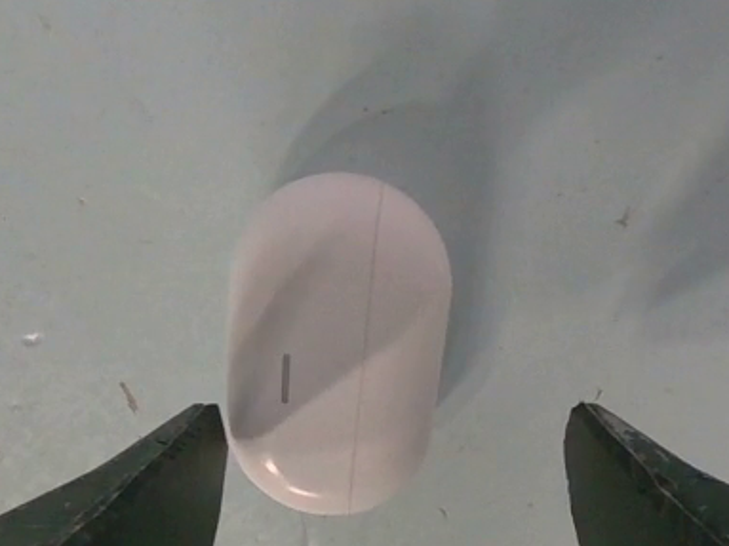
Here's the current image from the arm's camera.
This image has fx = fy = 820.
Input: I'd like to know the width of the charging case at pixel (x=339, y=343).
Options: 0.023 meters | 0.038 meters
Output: 0.038 meters
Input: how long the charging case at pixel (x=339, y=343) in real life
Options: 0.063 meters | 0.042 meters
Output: 0.063 meters
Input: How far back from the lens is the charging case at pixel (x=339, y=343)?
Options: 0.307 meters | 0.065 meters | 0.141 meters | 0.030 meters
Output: 0.141 meters
